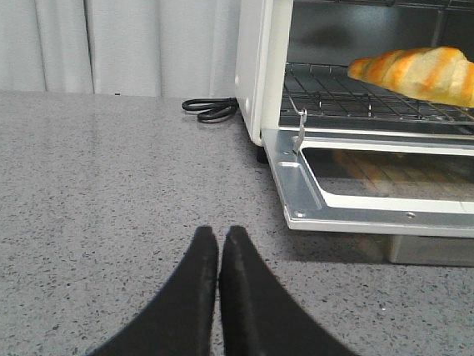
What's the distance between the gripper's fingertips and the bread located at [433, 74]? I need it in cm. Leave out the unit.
35.5

